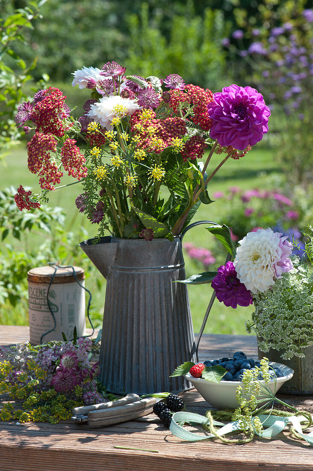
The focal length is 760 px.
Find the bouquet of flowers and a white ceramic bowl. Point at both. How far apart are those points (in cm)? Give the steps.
Bouquet of flowers: at (137, 146), depth ≈ 117.1 cm
White ceramic bowl: at (229, 387), depth ≈ 112.3 cm
Difference in the image plane ≈ 38.8 cm
Depth difference = 117.1 - 112.3 = 4.8 cm
Distance = sqrt(difference in the image plane^2 + depth difference^2) = sqrt(38.8^2 + 4.8^2) = 39.1 cm
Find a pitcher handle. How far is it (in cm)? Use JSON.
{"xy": [213, 293], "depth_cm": 124.4}
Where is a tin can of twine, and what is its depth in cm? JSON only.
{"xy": [58, 303], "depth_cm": 144.1}
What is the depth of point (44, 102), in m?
1.179
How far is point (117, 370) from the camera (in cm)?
124.6
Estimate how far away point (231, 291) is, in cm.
122.4
